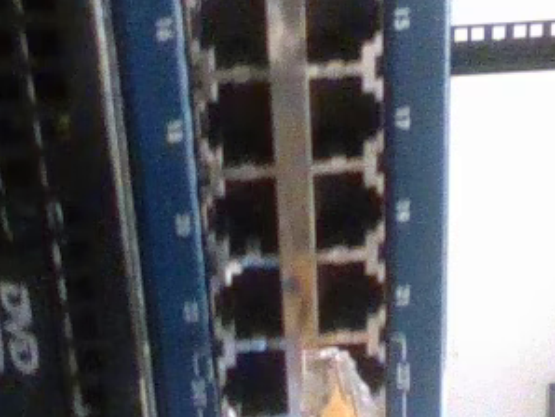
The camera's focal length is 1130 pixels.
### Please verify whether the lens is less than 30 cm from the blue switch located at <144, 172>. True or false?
True.

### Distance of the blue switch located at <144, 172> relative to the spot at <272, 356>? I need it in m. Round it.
About 0.04 m, straight-line.

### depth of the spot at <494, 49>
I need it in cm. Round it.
About 86 cm from the camera.

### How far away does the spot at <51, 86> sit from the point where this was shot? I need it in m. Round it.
0.14 m, roughly.

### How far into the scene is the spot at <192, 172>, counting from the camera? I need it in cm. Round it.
Approximately 16 cm.

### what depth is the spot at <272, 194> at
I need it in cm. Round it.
Looks like 16 cm.

